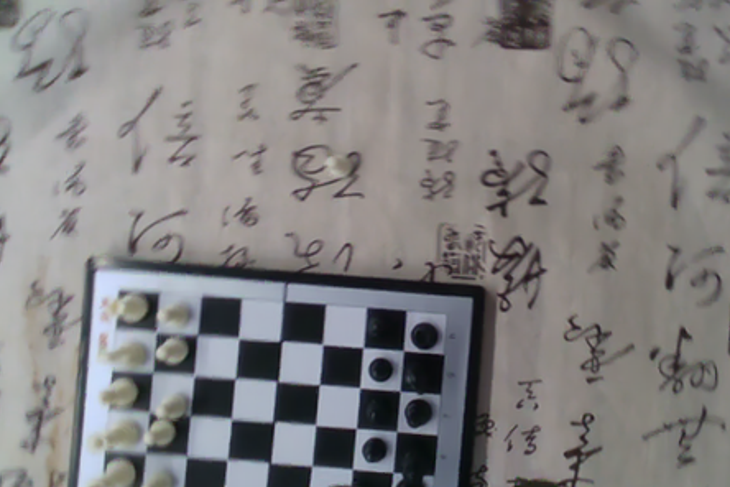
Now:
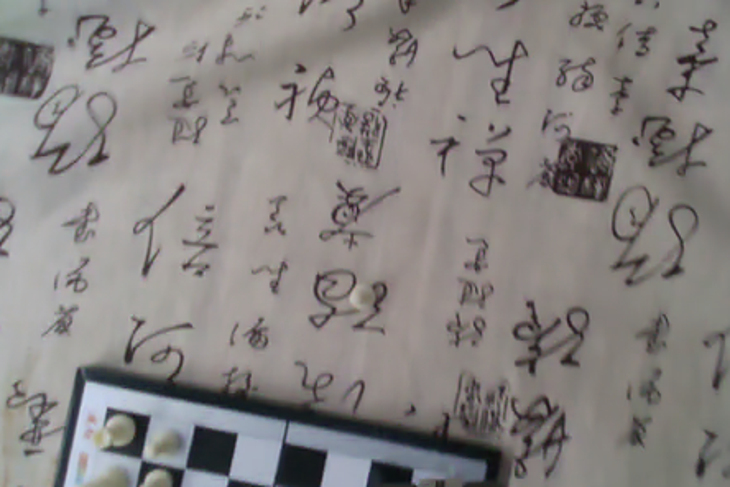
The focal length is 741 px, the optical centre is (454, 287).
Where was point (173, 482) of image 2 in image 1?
[188, 348]
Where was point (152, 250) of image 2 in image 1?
[139, 149]
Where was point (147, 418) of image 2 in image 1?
[156, 295]
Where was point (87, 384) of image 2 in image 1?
[98, 272]
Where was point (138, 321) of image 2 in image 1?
[136, 215]
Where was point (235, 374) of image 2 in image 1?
[233, 251]
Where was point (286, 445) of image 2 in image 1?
[288, 303]
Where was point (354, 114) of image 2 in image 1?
[306, 0]
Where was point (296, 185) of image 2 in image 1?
[262, 72]
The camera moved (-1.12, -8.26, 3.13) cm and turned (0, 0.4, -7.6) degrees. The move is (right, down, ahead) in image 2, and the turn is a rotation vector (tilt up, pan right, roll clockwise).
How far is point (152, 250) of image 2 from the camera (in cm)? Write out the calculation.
In image 1: (139, 149)
Lens distortion: small
With the camera's turn undone = (139, 149) rotated by (0, -0.4, 7.6) degrees = (154, 108)
Disparity in y = 108 - 250 = -142 px
Pixels from centre = 108 - 287 = -179 px
Depth = (focal length * move down - pixels from centre * move ahead) / disparity = (741 * (-8.26) - (-179) * 3.13) / (-142) = (-6120.66 - (-560.27)) / (-142) = -5560.39 / (-142) = 39.2 cm
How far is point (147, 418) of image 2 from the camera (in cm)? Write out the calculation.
In image 1: (156, 295)
Lens distortion: small
With the camera's turn undone = (156, 295) rotated by (0, -0.4, 7.6) degrees = (152, 255)
Disparity in y = 255 - 418 = -163 px
Pixels from centre = 255 - 287 = -32 px
Depth = (focal length * move down - pixels from centre * move ahead) / disparity = (741 * (-8.26) - (-32) * 3.13) / (-163) = (-6120.66 - (-100.16)) / (-163) = -6020.5 / (-163) = 36.9 cm
